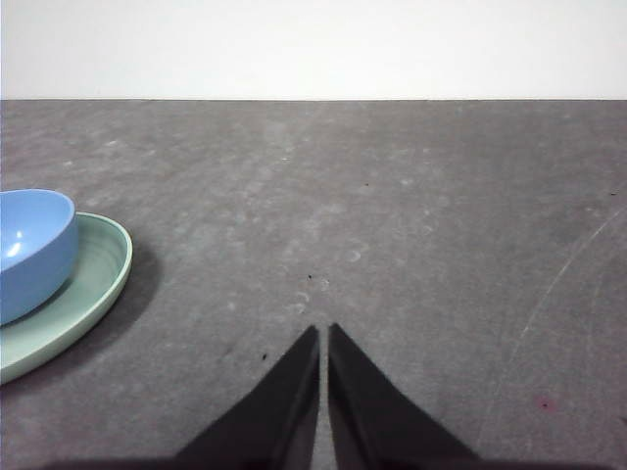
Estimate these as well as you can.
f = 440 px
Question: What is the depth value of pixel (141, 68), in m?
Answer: Around 0.744 meters.

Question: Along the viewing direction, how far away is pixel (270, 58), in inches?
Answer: It's roughly 27.2 inches from the lens.

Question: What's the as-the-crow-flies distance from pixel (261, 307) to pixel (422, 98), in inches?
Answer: About 19.4 inches apart.

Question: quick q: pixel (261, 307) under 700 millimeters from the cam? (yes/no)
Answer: yes

